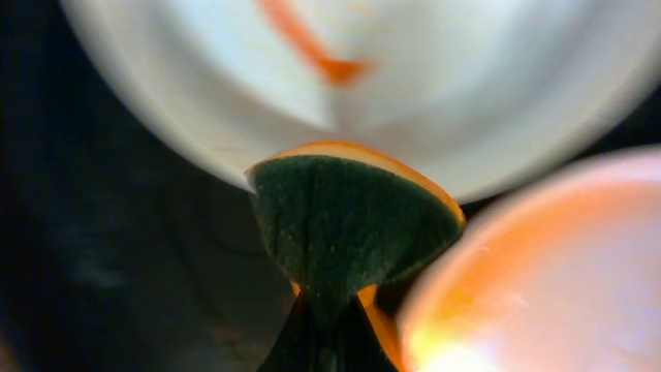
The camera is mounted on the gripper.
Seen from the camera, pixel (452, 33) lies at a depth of 11.2 cm.
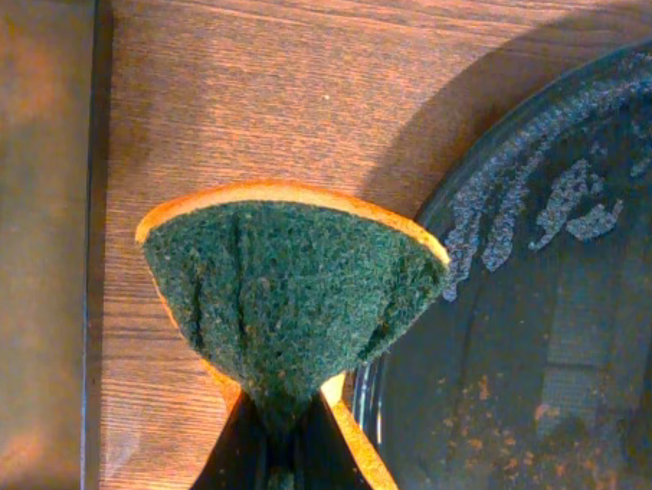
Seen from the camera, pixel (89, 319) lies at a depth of 20.5 cm.
